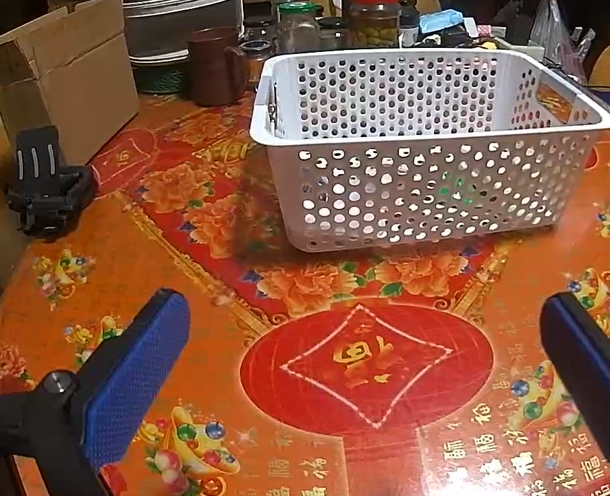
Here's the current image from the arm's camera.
How far away does point (x=104, y=314) sit from the point where this was shot? About 34.1 cm.
If you measured from the camera, would point (x=277, y=480) or point (x=577, y=119) be closer? Point (x=277, y=480).
Camera distance of point (x=562, y=235)? About 36.0 cm.
What distance is there between point (x=275, y=492) and point (x=577, y=119)? About 40.0 cm.
Which is nearer to the camera, would you say: point (x=181, y=382) or point (x=275, y=492)? Point (x=275, y=492).
